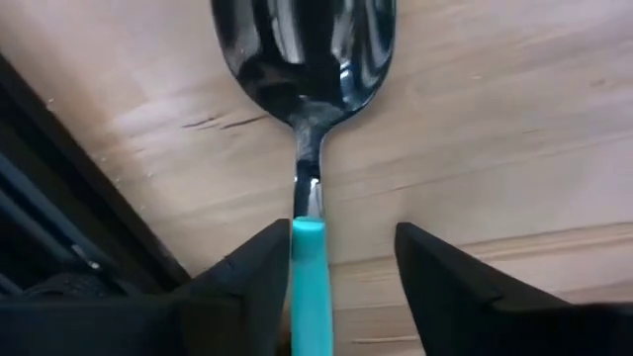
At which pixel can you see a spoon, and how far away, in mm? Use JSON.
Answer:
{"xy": [301, 59], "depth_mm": 89}

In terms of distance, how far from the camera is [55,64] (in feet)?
0.376

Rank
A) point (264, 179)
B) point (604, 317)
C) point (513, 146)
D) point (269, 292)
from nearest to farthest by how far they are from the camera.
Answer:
point (604, 317)
point (269, 292)
point (513, 146)
point (264, 179)

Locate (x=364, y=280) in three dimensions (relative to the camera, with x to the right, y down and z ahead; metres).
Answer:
(0.022, 0.048, 0.155)

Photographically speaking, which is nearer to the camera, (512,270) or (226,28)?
(226,28)

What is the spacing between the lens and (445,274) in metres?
0.072

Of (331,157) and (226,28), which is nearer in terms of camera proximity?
(226,28)

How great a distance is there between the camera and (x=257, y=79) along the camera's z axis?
0.095 metres

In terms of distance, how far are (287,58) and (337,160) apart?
0.044 m

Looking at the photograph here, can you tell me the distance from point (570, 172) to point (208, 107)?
12.9 cm

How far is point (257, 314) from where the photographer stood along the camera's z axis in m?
0.068

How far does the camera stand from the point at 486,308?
0.191ft

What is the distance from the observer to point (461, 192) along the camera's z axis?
0.119 meters

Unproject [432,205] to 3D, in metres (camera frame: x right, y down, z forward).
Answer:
(0.044, 0.009, 0.124)

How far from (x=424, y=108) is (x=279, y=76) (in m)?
0.048

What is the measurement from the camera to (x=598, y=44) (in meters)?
0.086

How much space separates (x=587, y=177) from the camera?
0.107m
